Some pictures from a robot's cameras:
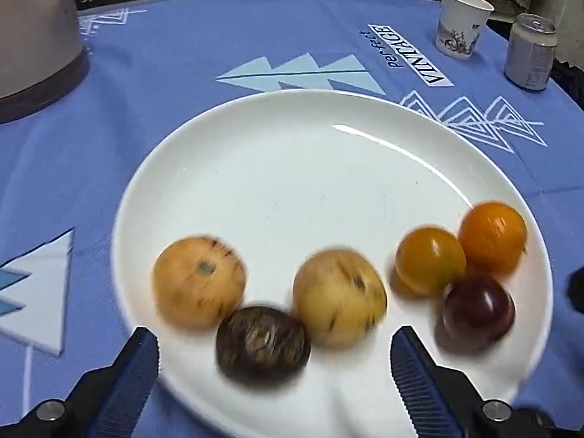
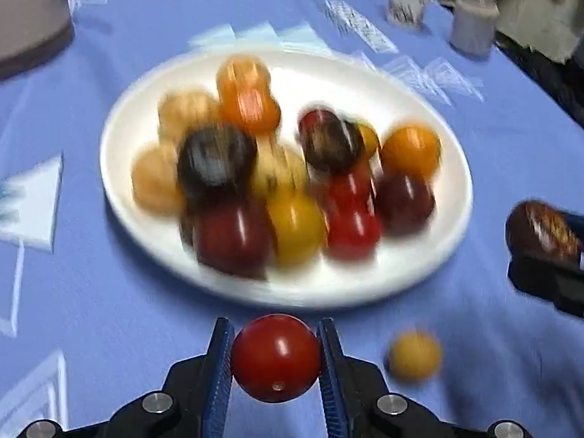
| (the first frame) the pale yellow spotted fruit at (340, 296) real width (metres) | 0.043 |
